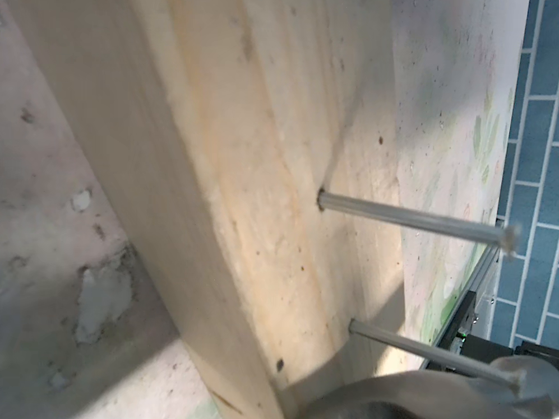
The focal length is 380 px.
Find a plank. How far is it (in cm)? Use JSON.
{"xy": [204, 28], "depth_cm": 5.9}
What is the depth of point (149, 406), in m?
0.11
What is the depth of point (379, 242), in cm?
12.8
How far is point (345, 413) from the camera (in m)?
0.10
